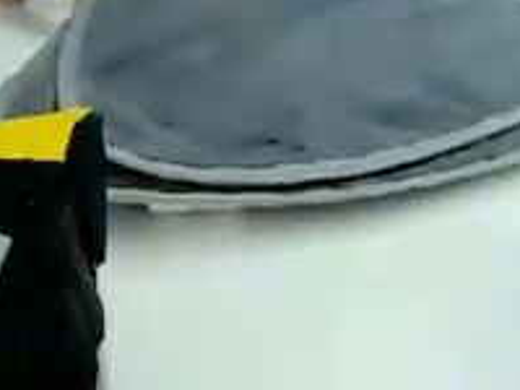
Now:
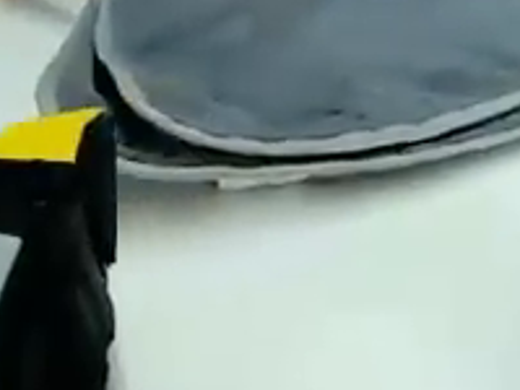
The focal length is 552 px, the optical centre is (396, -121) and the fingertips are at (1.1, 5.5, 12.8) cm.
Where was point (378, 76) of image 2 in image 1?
[330, 106]
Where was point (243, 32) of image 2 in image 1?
[204, 55]
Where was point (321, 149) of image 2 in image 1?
[252, 179]
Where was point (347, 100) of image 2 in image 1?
[292, 129]
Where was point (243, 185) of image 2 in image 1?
[174, 210]
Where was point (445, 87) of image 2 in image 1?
[397, 120]
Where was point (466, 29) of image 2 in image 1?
[436, 58]
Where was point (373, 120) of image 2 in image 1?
[311, 153]
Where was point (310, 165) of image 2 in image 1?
[238, 195]
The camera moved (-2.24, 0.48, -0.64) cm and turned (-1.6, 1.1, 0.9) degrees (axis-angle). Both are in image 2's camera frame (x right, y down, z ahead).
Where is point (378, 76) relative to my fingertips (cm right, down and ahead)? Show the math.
In image 1: (330, 106)
Lens distortion: noticeable, but triangulation still works here
With the camera's turn undone = (330, 106) rotated by (1.6, -1.1, -0.9) degrees = (323, 90)
Disparity in x = 323 − 378 = -55 px
Pixels from centre = 323 − 396 = -73 px
Depth = (focal length × move right − pixels from centre × move ahead) / disparity = (552 × (-2.24) − (-73) × (-0.64)) / (-55) = (-1236.48 − 46.72) / (-55) = -1283.2 / (-55) = 23.3 cm
Right of the camera ≈ -0.8 cm
Down from the camera ≈ 8.7 cm
Offset = (right, down, depth) − fingertips = (-0.8, 8.7, 23.3) − (1.1, 5.5, 12.8) = (-1.9, 3.2, 10.5) cm
Would closing now pinch that exact spot? no
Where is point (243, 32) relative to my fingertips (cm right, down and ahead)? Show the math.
In image 1: (204, 55)
Lens distortion: too large to triangulate
Estimated depth ≈ 28.4 cm
Right of the camera ≈ -8.3 cm
Down from the camera ≈ 8.3 cm
Offset = (right, down, depth) − fingertips = (-8.3, 8.3, 28.4) − (1.1, 5.5, 12.8) = (-9.4, 2.8, 15.6) cm
Would closing now pinch that exact spot? no
